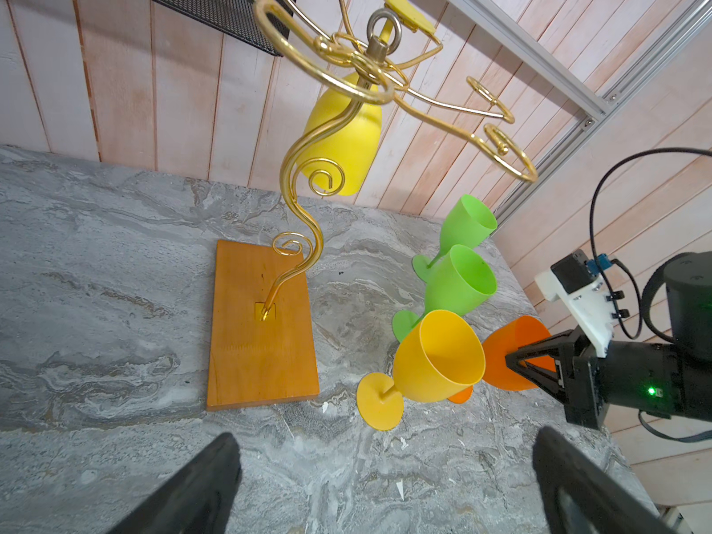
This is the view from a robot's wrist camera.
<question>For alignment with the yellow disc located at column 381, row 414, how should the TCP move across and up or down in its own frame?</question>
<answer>0.007 meters to the left / 0.251 meters down.</answer>
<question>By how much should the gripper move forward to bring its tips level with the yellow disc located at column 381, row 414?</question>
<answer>About 0.215 meters.</answer>
